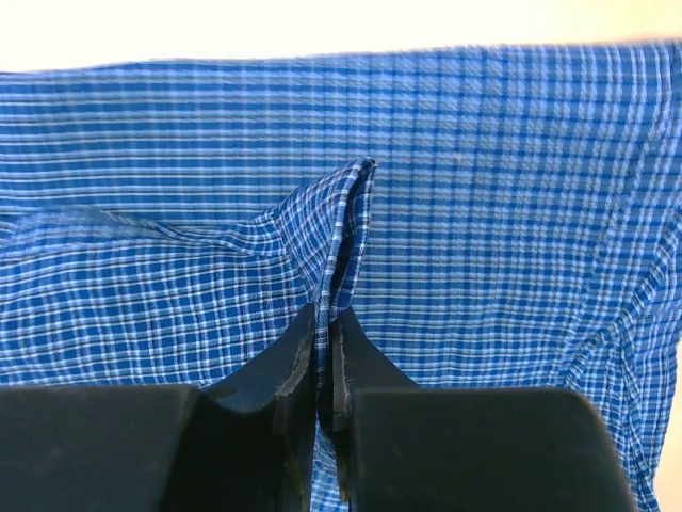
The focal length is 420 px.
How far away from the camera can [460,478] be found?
0.03 meters

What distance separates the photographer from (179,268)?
17.4 cm

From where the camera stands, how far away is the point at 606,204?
184 mm

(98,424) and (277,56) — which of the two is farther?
(277,56)

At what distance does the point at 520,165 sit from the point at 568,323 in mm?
79

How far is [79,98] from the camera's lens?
0.545 ft

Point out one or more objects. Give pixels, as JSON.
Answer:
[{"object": "blue cloth", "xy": [346, 228]}]

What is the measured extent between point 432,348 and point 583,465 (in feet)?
0.57

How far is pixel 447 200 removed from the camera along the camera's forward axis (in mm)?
184

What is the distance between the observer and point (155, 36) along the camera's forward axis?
16.7 centimetres

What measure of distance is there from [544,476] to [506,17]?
0.19 meters

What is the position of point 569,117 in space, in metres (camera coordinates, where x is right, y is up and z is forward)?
(0.095, 0.059, 0.174)

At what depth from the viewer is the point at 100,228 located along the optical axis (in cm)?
17.5

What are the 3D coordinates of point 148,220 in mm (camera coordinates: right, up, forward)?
(-84, 17, 182)

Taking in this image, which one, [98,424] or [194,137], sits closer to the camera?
[98,424]

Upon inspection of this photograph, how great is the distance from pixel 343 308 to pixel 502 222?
0.308 ft

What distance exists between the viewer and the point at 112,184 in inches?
6.94
